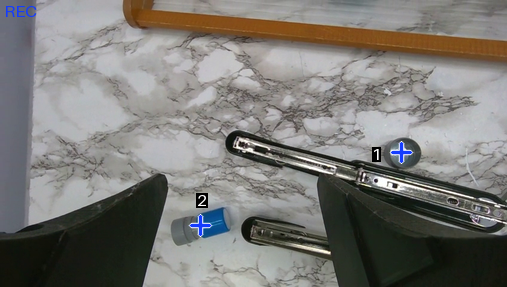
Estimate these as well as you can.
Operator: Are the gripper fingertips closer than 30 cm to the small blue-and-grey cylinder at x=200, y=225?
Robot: Yes
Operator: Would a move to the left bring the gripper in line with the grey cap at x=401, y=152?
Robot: No
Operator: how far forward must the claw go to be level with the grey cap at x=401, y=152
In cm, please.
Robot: 8.4 cm
